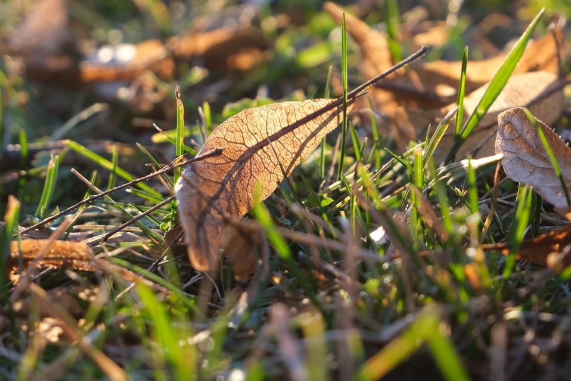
The dry stick near 123,186 is at a depth of 19.4 centimeters.
